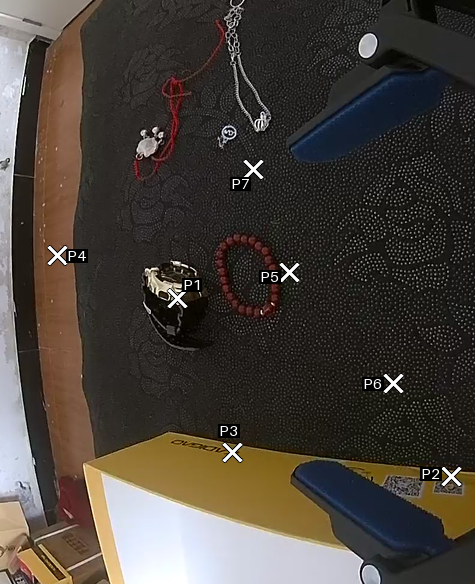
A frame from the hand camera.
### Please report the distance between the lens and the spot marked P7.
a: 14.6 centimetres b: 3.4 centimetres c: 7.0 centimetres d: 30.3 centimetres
d

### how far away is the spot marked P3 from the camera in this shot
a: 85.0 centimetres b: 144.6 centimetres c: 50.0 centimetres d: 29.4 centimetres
d

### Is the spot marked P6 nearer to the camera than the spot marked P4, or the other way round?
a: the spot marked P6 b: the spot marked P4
a

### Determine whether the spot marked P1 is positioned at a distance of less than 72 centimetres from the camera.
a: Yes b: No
a

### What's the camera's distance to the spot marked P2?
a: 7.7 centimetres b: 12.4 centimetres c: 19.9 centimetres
c

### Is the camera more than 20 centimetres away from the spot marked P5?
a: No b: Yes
b

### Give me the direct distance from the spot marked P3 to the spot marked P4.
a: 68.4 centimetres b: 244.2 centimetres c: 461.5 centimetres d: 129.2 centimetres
d

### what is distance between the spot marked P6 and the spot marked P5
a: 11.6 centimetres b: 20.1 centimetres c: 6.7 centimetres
a

